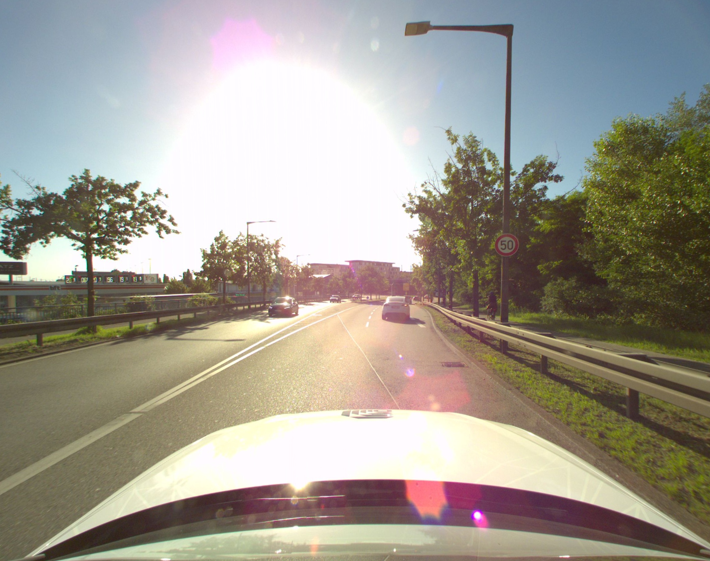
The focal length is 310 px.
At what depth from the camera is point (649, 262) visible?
36.7 ft

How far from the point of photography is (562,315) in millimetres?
17801

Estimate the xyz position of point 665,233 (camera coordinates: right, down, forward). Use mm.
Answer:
(9340, -1391, 9109)

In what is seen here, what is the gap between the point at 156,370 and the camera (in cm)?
663

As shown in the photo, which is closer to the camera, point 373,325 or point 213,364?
point 213,364

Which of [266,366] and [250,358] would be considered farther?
[250,358]

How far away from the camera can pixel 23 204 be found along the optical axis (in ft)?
33.4

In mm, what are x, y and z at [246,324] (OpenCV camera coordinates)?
(-6028, 2419, 17185)

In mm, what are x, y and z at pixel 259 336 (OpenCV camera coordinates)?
(-3690, 2158, 11970)

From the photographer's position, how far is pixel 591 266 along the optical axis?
19324 mm

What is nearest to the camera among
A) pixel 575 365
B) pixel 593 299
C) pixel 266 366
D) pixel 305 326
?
pixel 575 365

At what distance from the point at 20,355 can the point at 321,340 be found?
7818 mm

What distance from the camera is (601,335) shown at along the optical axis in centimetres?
990

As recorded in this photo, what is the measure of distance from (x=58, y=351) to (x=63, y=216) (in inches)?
185

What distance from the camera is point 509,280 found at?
27.6 meters

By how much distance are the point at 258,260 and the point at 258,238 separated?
380 cm

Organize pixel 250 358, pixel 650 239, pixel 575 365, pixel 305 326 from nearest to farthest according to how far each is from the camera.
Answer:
pixel 575 365
pixel 250 358
pixel 650 239
pixel 305 326

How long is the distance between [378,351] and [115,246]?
1019 centimetres

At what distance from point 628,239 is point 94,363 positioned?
1542 centimetres

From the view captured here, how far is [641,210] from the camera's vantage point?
11.3 metres

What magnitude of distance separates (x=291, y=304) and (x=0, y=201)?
16.6m

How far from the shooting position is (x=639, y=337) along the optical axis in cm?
915

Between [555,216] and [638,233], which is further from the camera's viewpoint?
[555,216]
